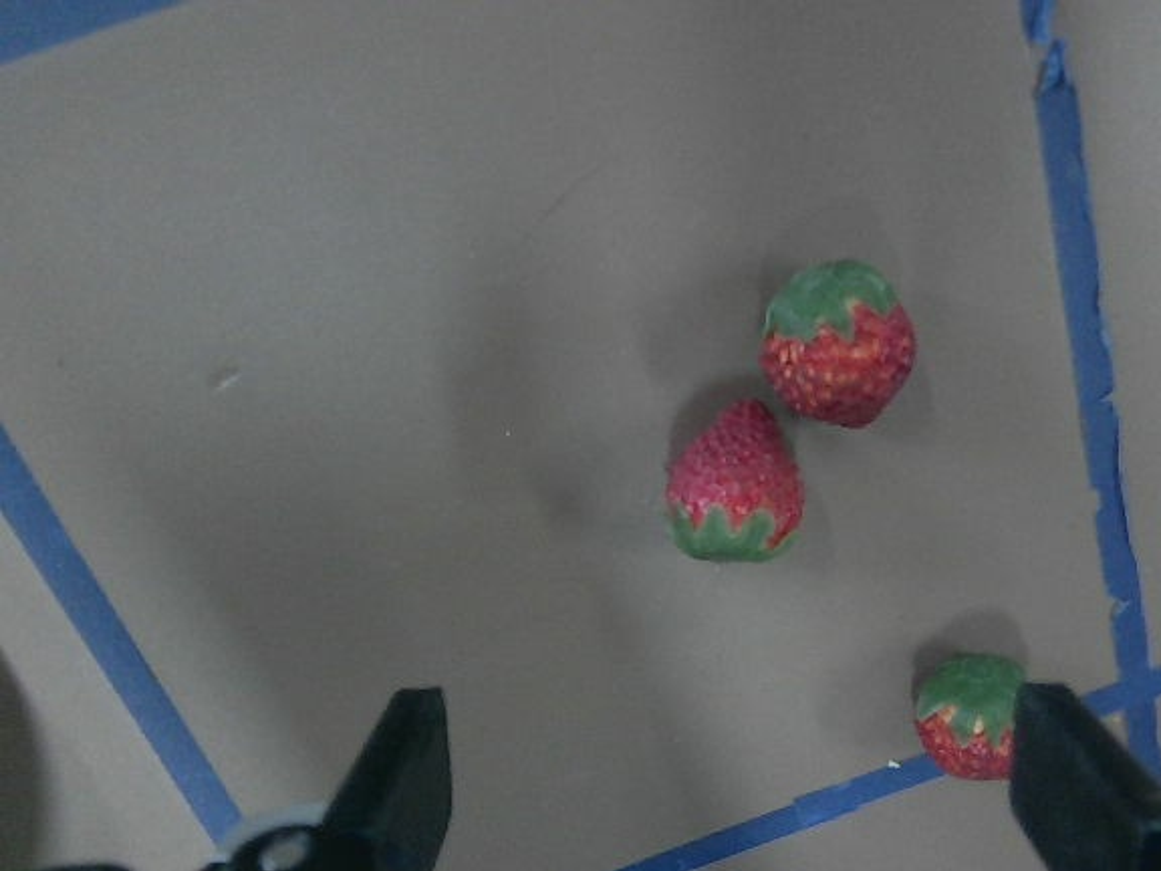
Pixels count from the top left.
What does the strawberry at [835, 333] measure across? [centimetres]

3.2 cm

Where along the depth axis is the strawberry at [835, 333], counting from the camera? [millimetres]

186 mm

